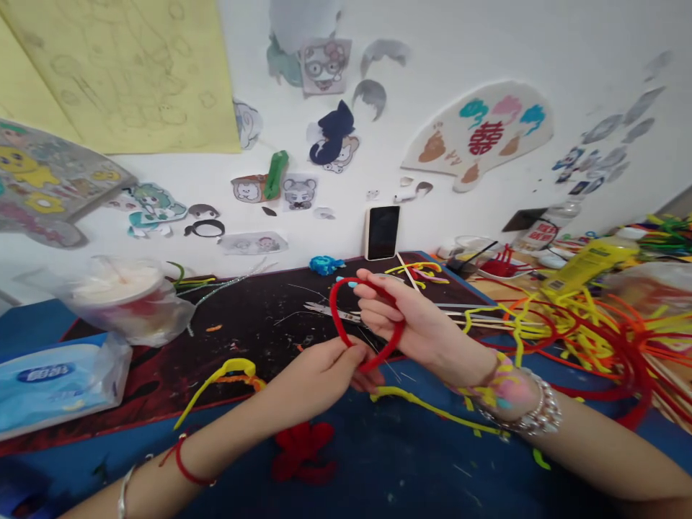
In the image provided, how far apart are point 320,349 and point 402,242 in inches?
18.43

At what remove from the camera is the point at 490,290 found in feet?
1.953

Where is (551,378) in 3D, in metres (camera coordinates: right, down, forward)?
(0.286, 0.225, 0.369)

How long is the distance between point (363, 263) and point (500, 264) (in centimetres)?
33.9

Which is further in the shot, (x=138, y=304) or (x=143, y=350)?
(x=143, y=350)

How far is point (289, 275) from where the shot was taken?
0.498 metres

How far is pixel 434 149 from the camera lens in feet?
1.525

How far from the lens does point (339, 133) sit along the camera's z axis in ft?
1.233

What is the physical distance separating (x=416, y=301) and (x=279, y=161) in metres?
0.337

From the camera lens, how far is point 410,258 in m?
0.587

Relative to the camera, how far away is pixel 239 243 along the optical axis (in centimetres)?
44.5

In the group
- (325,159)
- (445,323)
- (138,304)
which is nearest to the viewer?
(445,323)

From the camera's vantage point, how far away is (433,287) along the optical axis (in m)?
0.499

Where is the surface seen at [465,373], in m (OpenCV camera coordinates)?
(0.093, 0.121, 0.197)

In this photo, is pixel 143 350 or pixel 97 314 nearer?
pixel 97 314

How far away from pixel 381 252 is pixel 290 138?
0.406 metres

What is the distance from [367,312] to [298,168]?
1.092 ft

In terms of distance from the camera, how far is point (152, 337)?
0.880 feet

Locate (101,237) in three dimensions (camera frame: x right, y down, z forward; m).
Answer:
(-0.423, -0.052, 0.332)

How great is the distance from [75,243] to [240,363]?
0.394 meters

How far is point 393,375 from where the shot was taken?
31.4 cm

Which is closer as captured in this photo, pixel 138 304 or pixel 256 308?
pixel 138 304

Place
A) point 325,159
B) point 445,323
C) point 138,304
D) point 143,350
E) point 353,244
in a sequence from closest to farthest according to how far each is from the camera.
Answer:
point 445,323, point 138,304, point 143,350, point 325,159, point 353,244
